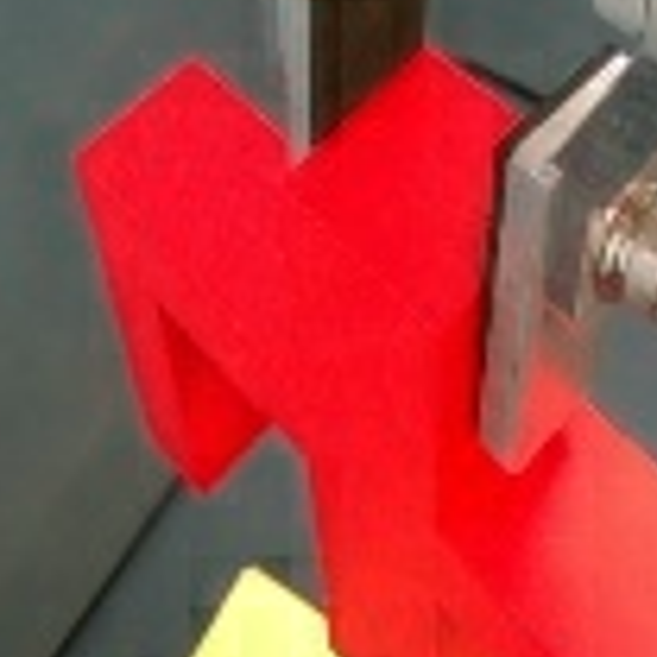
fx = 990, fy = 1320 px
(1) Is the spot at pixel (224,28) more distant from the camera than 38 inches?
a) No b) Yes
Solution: a)
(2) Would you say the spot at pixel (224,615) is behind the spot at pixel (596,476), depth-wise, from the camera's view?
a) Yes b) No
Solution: a)
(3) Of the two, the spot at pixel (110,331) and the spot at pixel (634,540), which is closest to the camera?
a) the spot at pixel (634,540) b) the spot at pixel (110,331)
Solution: a)
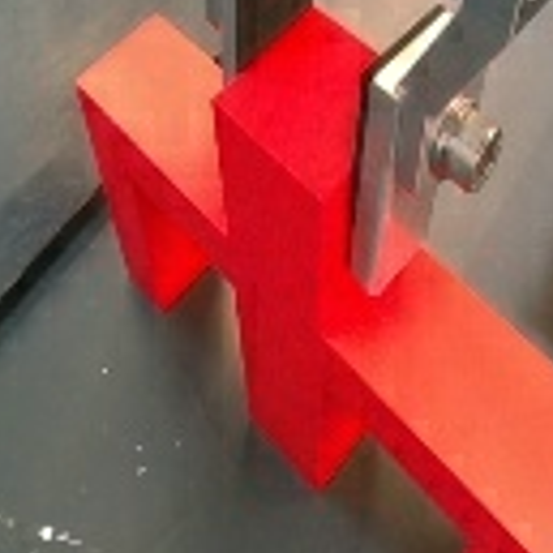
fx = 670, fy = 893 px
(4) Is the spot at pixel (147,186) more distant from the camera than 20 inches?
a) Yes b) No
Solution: b)
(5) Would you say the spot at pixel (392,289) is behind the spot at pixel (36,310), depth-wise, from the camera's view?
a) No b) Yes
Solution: a)
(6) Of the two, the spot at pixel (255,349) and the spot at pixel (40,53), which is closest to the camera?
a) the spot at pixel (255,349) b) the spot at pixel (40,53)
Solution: a)
